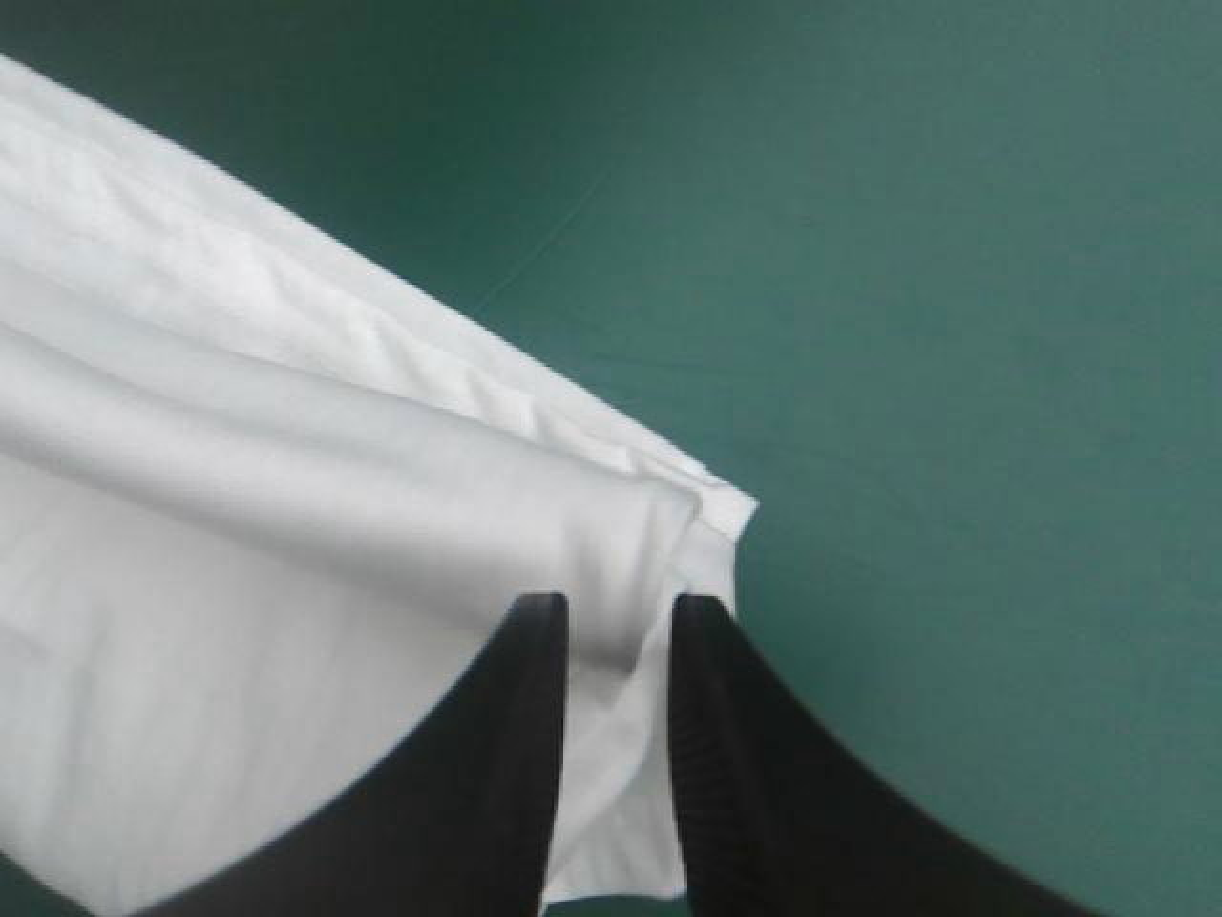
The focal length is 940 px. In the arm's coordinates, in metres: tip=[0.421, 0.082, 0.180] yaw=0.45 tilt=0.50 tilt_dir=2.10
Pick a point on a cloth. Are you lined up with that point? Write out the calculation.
Cloth: at (287, 482)
Where the gripper would land: (629, 611)
Offset right in the image ≈ -0.077 m
Offset up in the image ≈ 0.027 m
Image right, in the arm's axes = (cos(yaw), sin(yaw)) = (cos(0.45), sin(0.45)) = (0.900, 0.435)
Image up, in the arm's axes = (-sin(yaw), cos(yaw)) = (-0.435, 0.900)
Move = offset right × image right + offset up × image up = -0.077 × (0.900, 0.435) + 0.027 × (-0.435, 0.900) = (-0.081, -0.009) m
Target = tip + move = (0.421, 0.082) + (-0.081, -0.009) = (0.340, 0.073) m
Distance to move = √((-0.081)² + (-0.009)²) = 0.081 m
Lined up (within 0.02 m)? 0.081 ≥ 0.02, so no
